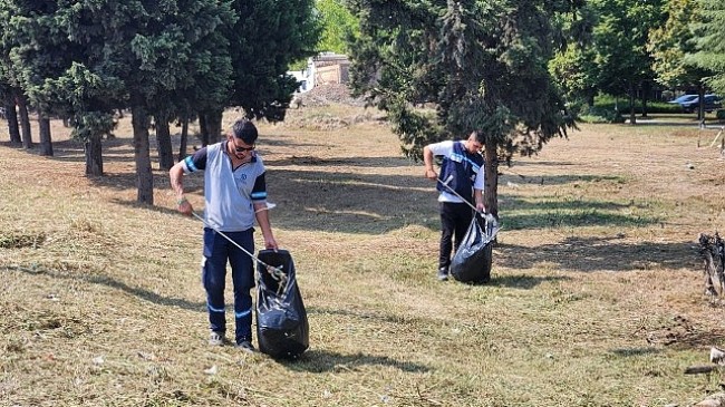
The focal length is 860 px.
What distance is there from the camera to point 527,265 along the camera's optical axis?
39.9 feet

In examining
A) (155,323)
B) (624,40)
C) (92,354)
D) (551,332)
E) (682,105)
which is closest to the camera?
(92,354)

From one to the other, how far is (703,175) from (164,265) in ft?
58.2

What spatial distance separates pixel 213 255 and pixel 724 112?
48851 millimetres

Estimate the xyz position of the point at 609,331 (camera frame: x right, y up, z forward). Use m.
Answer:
(2.48, -1.29, 8.61)

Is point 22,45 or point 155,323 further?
point 22,45

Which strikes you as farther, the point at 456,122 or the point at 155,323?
the point at 456,122

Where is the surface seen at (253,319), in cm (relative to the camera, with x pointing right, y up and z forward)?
(-101, -108, 798)

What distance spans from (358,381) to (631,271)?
6566 millimetres

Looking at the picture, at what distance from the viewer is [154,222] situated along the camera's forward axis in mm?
14203

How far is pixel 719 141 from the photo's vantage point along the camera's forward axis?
114 feet

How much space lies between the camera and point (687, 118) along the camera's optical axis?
52.3m

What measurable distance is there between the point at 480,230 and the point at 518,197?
10172 mm

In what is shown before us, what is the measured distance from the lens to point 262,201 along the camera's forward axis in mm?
6629

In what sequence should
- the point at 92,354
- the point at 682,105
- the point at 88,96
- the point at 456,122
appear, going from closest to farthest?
the point at 92,354
the point at 456,122
the point at 88,96
the point at 682,105

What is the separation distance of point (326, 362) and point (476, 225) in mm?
4354

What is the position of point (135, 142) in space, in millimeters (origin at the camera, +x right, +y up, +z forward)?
(-4885, 1320, 18453)

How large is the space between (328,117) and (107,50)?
3511 cm

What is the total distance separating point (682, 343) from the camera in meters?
8.02

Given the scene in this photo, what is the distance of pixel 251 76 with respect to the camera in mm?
23297

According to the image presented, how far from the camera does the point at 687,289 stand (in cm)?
1038

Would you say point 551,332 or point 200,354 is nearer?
point 200,354

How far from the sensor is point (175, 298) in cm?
844
